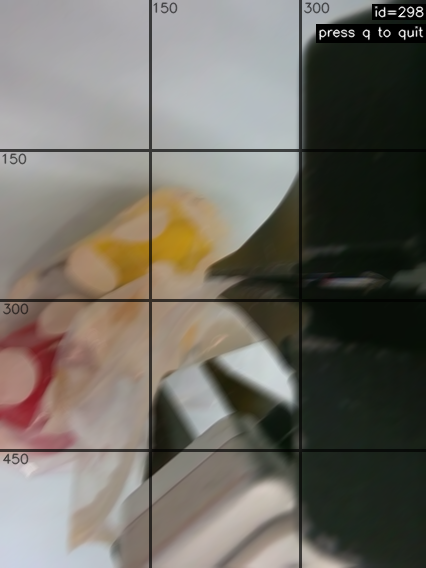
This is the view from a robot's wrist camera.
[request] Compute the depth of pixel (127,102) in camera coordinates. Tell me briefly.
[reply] Roughly 22.4 cm from the viewpoint.
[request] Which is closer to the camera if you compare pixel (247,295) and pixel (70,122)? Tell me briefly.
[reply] It's pixel (247,295).
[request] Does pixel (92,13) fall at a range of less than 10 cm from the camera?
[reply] No
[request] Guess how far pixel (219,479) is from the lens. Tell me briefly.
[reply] Somewhere near 8.1 cm.
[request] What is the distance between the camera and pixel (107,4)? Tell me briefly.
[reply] Roughly 20.5 cm.
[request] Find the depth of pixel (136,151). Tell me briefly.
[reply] Depth: 23.5 cm.
